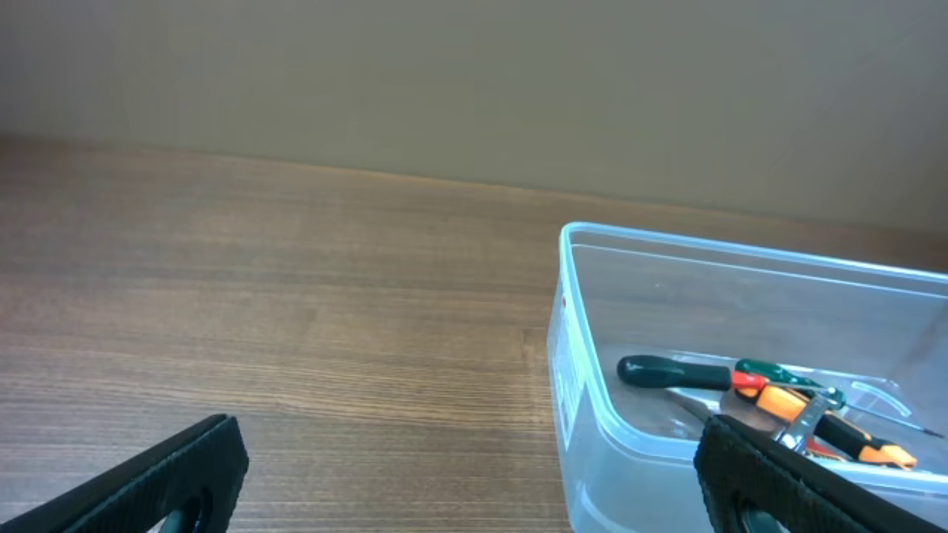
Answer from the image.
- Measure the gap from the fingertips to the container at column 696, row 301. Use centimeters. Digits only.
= 31.0
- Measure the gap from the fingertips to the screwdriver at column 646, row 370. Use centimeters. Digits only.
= 27.0
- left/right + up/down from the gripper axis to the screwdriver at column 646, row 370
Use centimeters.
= right by 12.0, down by 13.9
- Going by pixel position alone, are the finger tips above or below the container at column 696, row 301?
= below
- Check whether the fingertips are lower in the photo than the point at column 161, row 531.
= no
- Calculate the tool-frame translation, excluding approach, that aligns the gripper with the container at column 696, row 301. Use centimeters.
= right by 16.5, down by 10.7
